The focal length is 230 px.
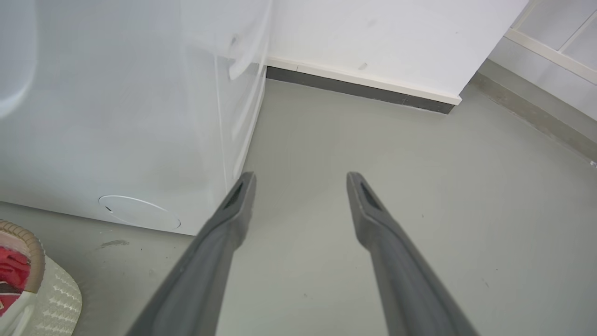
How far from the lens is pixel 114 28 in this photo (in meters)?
0.137

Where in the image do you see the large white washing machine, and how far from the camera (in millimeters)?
[116,116], 193 millimeters

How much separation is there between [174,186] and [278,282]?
0.800 ft

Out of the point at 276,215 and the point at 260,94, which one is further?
the point at 260,94

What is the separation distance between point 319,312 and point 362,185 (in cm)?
36.2

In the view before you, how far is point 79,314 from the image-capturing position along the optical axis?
0.303m

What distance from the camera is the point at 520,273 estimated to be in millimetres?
478

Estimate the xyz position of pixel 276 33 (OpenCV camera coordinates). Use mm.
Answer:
(-66, -406, 707)

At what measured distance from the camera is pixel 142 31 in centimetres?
13.8

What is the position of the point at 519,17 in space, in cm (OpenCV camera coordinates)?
(99.8, -66.6, 97.9)

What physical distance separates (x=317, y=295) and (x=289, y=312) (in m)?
0.055

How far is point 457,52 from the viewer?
0.689 m

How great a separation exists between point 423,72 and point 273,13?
1.647ft

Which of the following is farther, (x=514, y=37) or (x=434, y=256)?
(x=514, y=37)

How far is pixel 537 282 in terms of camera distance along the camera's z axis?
0.471m

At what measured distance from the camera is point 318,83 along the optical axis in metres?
0.812

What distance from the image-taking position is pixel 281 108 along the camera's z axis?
0.719 metres

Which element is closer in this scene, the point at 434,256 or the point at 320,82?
the point at 434,256
